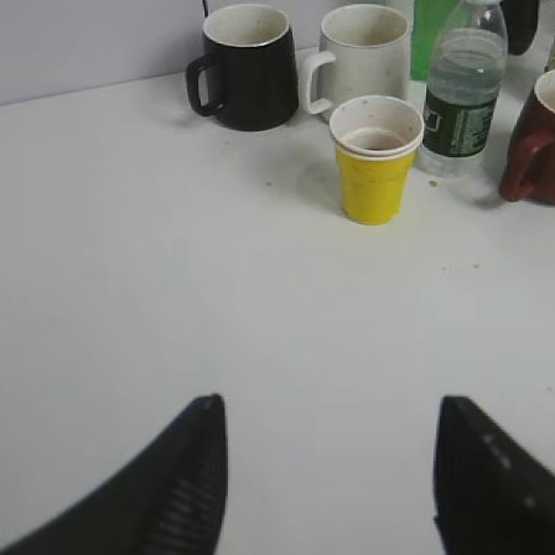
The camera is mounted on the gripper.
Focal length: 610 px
How much reach is still needed along the approach axis to get level with the yellow cup @ (378,130)?
~40.7 centimeters

Quick check: fingertips to the bottle @ (468,62), along the approach axis, how far?
~39.4 centimeters

aligned with the yellow cup @ (378,130) within 2.7 centimeters?
No

Along the tool's up/down axis, how far is the bottle @ (468,62) from the gripper's pointing line?
Up by 5.7 centimeters

